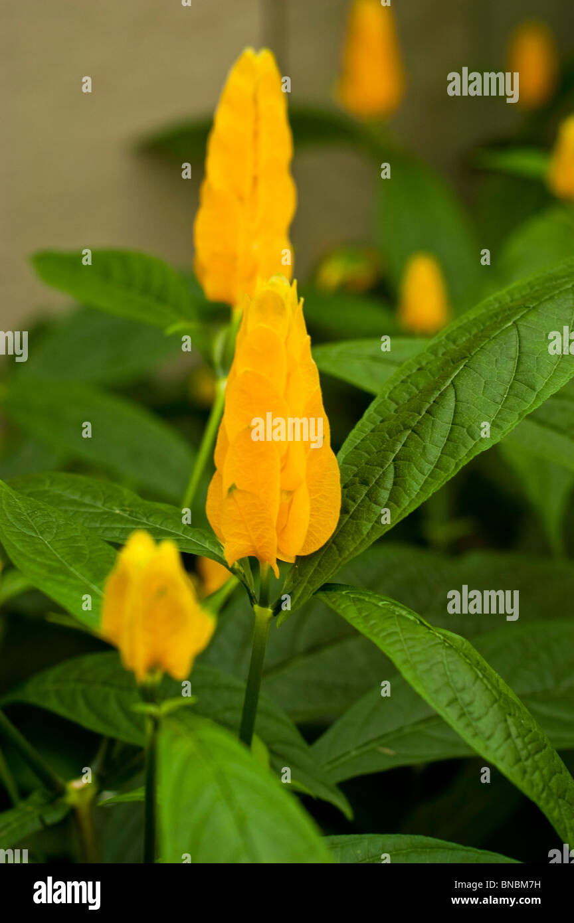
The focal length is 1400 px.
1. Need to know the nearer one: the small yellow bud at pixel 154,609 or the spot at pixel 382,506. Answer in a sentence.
Between the small yellow bud at pixel 154,609 and the spot at pixel 382,506, the lens is nearest to the small yellow bud at pixel 154,609.
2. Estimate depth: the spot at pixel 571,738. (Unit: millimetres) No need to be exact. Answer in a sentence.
The spot at pixel 571,738 is at a depth of 594 millimeters.
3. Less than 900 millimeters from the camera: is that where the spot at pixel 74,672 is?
Yes
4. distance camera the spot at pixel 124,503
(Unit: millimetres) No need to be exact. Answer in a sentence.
The camera sees the spot at pixel 124,503 at a depth of 522 millimeters.
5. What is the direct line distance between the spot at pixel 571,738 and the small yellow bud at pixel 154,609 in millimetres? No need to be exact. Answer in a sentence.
The segment joining the spot at pixel 571,738 and the small yellow bud at pixel 154,609 has a length of 259 millimeters.
